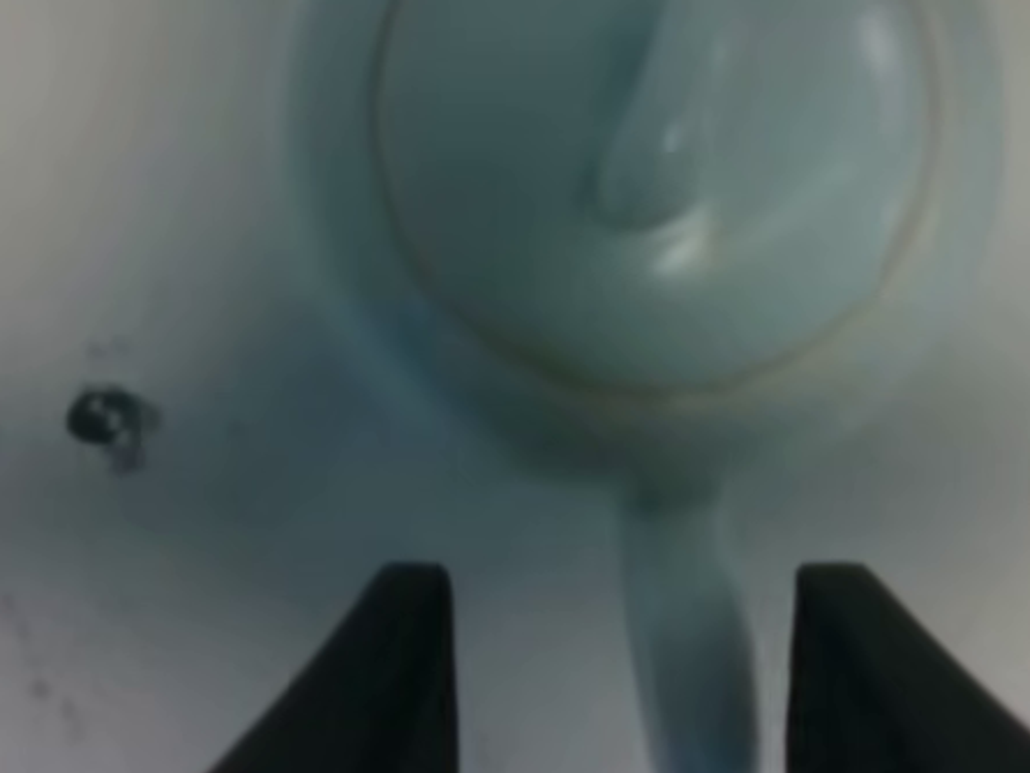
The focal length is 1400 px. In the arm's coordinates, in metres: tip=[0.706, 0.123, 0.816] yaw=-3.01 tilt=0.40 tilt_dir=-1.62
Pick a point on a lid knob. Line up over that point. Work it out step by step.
Lid knob: at (659, 125)
Where the gripper would land: (583, 486)
Gap right in the picture ≈ 0.011 m
Gap up in the picture ≈ 0.049 m
Picture right, in the arm's axes = (cos(yaw), sin(yaw)) = (cos(-3.01), sin(-3.01)) = (-0.991, -0.131)
Picture up, in the arm's axes = (-sin(yaw), cos(yaw)) = (0.131, -0.991)
Move = gap right * picture right + gap up * picture up = 0.011 * (-0.991, -0.131) + 0.049 * (0.131, -0.991) = (-0.004, -0.050) m
Goal = tip + move = (0.706, 0.123) + (-0.004, -0.050) = (0.702, 0.073) m
Length of the move = sqrt((-0.004)^2 + (-0.050)^2) = 0.050 m
Lined up before moving (within 0.02 m)? 0.050 >= 0.02, so no
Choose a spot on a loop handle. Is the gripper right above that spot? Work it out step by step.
Loop handle: at (693, 665)
Where the gripper would land: (583, 486)
Gap right in the picture ≈ 0.015 m
Gap up in the picture ≈ -0.025 m
Picture right, in the arm's axes = (cos(yaw), sin(yaw)) = (cos(-3.01), sin(-3.01)) = (-0.991, -0.131)
Picture up, in the arm's axes = (-sin(yaw), cos(yaw)) = (0.131, -0.991)
Move = gap right * picture right + gap up * picture up = 0.015 * (-0.991, -0.131) + (-0.025) * (0.131, -0.991) = (-0.018, 0.023) m
Goal = tip + move = (0.706, 0.123) + (-0.018, 0.023) = (0.688, 0.146) m
Length of the move = sqrt((-0.018)^2 + 0.023^2) = 0.029 m
Lined up (within 0.02 m)? 0.029 >= 0.02, so no
